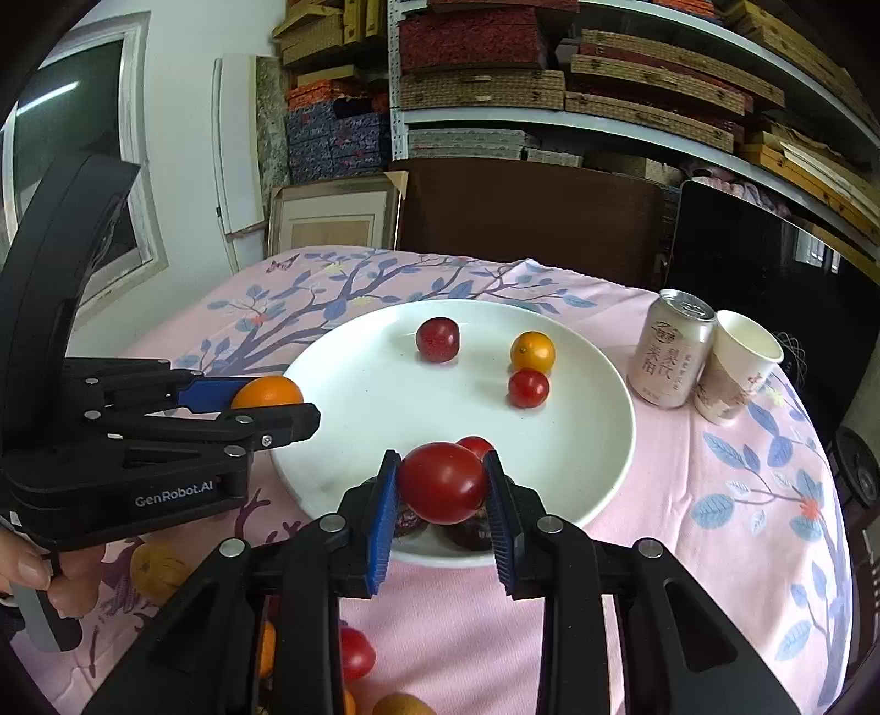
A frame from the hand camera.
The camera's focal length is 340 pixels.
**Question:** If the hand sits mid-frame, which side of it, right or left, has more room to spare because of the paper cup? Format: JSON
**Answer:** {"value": "left"}

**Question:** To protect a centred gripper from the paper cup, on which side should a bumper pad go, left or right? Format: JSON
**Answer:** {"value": "right"}

